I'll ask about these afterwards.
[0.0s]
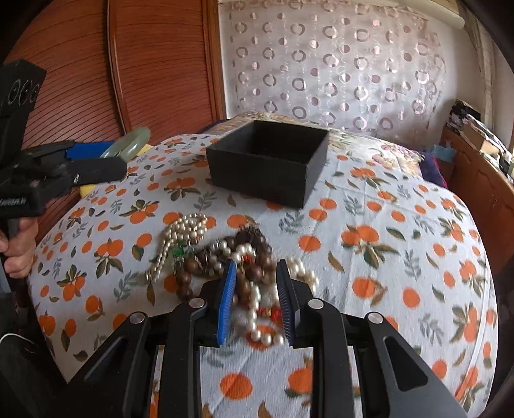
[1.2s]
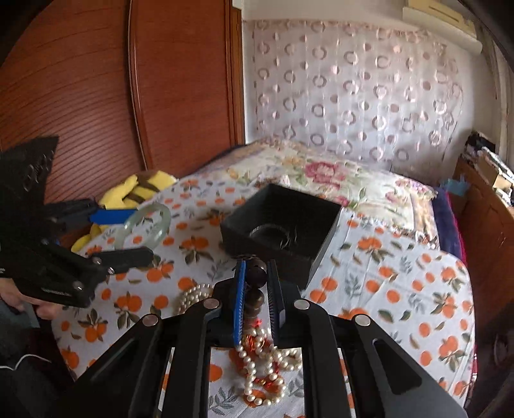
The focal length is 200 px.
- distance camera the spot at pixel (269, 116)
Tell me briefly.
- Around 209.1 cm.
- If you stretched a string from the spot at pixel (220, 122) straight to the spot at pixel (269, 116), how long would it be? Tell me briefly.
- About 109.4 cm, straight-line.
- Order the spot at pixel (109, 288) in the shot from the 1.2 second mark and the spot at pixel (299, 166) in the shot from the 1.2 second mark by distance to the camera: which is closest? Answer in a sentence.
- It's the spot at pixel (109, 288) in the shot from the 1.2 second mark.
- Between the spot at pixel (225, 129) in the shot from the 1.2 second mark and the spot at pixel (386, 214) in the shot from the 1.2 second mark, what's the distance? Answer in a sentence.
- It's about 113.3 cm.
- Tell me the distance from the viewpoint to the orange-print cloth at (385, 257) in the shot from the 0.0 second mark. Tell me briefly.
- Roughly 16.1 cm from the viewpoint.
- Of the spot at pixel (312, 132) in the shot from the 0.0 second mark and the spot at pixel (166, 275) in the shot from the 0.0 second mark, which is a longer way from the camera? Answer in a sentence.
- The spot at pixel (312, 132) in the shot from the 0.0 second mark is further away.
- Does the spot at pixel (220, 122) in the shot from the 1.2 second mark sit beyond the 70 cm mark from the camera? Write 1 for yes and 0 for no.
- 1
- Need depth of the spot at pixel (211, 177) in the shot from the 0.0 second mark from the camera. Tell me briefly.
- Depth: 25.3 cm.
